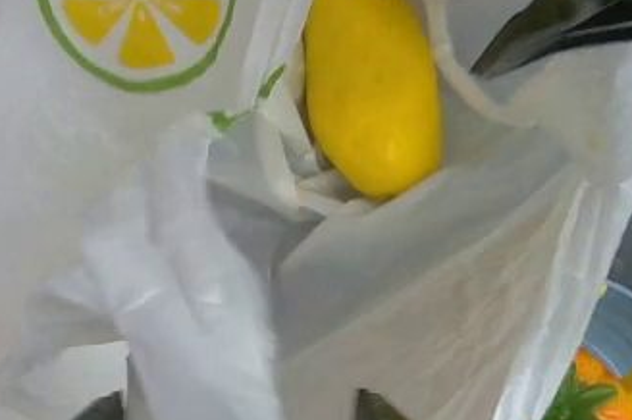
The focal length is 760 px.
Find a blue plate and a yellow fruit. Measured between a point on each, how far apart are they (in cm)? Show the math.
Blue plate: at (629, 334), depth ≈ 42.3 cm
Yellow fruit: at (372, 78), depth ≈ 36.0 cm
Offset in the image plane ≈ 19.8 cm
Depth offset = 42.3 − 36.0 = 6.3 cm
Distance = √(offset in the image plane² + depth offset²) = √(19.8² + 6.3²) = 20.8 cm
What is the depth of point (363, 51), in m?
0.362
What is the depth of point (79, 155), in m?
0.238
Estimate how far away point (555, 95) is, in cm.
31.9
